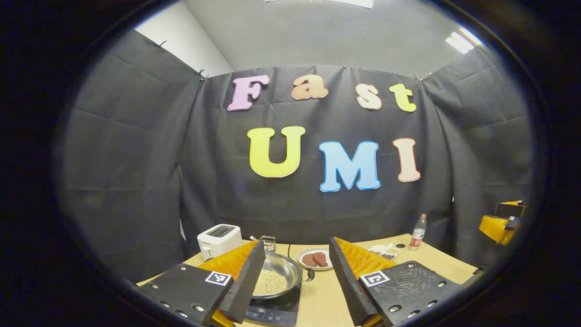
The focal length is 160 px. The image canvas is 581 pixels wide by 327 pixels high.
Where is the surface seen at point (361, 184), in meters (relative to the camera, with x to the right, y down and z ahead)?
(0.426, 0.148, 0.873)

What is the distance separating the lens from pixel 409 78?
900 mm

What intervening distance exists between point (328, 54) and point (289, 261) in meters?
2.792

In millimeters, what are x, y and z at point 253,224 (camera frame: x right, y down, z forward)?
(-229, 425, 880)

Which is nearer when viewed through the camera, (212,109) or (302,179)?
(302,179)

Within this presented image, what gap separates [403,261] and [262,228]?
792mm

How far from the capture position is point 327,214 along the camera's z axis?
2.833ft

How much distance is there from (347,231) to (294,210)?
1.177ft

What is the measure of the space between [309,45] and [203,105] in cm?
193.2

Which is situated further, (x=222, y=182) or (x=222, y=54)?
(x=222, y=54)

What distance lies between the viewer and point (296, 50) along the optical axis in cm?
188.3

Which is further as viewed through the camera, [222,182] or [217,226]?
[222,182]

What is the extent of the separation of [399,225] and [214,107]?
163.0 cm

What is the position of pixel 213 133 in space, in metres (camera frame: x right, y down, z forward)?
(-0.545, -0.236, 0.995)

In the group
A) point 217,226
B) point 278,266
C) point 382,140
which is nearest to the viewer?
point 278,266

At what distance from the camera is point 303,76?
40.52 inches

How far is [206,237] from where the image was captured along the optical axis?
50.4cm

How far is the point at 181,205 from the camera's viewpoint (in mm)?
884

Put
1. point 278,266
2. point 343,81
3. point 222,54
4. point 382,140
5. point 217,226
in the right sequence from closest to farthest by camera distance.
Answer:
point 278,266, point 217,226, point 382,140, point 343,81, point 222,54

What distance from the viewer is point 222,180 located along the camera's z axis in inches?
36.48

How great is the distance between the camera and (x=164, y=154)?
784 mm

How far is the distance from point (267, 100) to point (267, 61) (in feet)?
6.135

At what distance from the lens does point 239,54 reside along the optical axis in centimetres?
196.1
